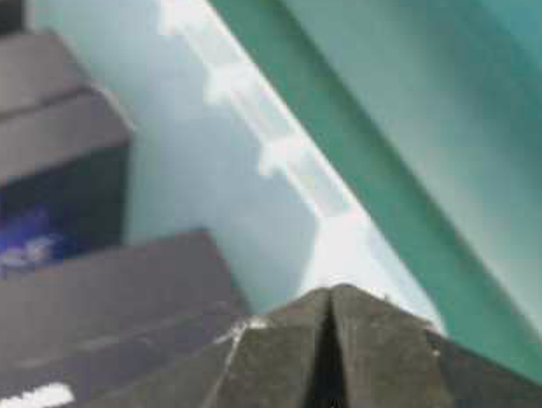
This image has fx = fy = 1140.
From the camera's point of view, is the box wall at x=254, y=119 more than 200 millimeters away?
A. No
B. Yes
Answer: B.
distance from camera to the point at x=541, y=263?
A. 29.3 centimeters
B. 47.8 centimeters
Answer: B.
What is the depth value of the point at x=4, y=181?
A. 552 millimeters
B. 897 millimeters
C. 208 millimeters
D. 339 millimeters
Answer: D.
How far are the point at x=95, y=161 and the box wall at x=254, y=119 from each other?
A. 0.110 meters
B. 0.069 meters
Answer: B.
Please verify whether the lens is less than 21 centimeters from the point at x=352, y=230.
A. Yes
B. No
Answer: B.
